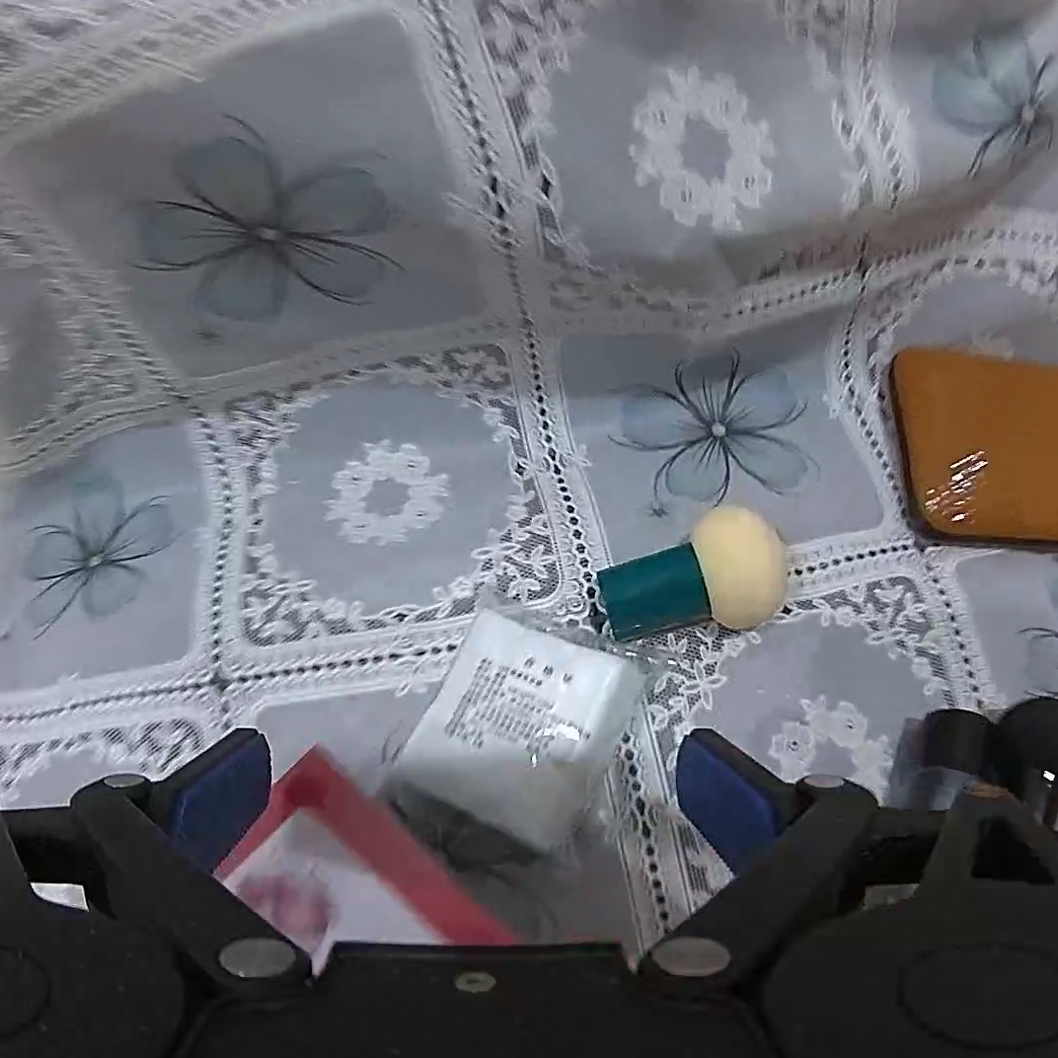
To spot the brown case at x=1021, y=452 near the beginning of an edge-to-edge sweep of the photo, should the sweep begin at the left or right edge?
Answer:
Right
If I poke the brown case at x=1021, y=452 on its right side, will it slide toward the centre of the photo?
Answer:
Yes
